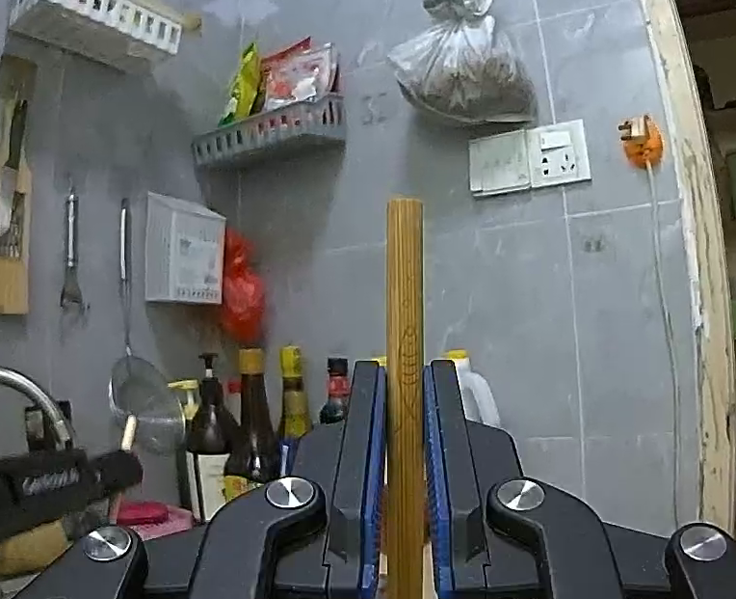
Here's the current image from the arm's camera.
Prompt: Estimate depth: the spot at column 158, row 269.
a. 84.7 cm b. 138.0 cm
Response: a.

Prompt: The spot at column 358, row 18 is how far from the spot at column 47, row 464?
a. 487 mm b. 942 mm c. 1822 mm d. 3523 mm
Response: b.

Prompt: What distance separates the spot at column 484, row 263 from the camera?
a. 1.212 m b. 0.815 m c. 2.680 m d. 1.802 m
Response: b.

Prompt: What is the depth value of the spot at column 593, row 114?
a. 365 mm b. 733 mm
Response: b.

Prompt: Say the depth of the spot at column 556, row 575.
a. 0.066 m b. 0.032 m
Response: a.

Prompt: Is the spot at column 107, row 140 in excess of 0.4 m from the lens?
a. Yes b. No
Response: a.

